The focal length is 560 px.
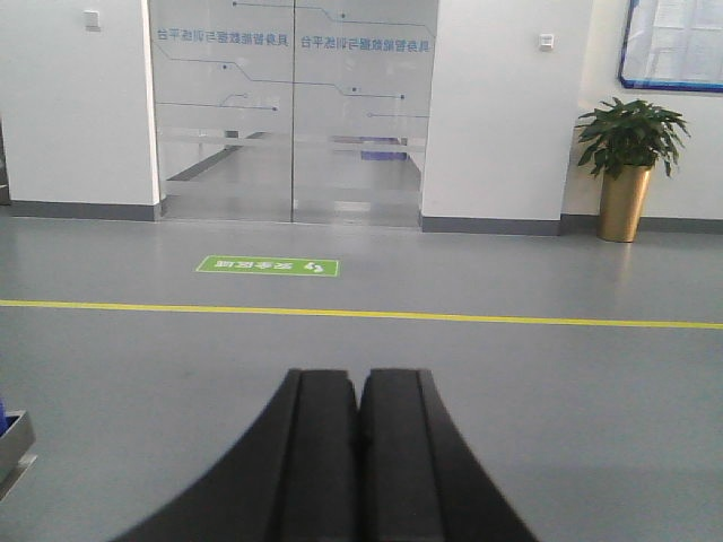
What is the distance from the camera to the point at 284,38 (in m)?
3.671

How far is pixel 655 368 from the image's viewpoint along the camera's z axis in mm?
2115

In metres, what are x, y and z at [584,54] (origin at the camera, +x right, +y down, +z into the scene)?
(1.584, -1.306, 3.807)

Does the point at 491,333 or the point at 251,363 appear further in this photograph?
the point at 491,333

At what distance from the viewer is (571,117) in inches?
154.43

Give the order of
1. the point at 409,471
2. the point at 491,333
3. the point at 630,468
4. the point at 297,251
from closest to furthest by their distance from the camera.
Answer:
1. the point at 409,471
2. the point at 630,468
3. the point at 491,333
4. the point at 297,251

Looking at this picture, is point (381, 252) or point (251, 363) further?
point (381, 252)

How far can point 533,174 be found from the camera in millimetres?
4015

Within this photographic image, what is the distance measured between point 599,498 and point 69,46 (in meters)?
3.747

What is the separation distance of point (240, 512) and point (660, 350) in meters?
2.551

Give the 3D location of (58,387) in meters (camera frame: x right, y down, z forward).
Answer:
(-0.963, 0.464, 1.842)

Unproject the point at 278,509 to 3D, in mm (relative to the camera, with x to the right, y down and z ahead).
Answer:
(-11, 41, 88)

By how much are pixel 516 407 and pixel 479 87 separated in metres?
2.592

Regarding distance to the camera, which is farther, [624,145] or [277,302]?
[624,145]

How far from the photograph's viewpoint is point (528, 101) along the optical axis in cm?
387.8

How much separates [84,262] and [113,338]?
1.039 m

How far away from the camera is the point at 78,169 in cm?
375.6

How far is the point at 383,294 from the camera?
2.774 metres

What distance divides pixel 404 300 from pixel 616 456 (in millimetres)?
1238

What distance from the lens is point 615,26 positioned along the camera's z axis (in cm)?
401.6

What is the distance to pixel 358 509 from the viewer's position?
0.300ft

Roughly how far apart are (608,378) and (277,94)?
2687 mm

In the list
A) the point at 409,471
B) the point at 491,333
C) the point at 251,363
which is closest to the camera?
the point at 409,471
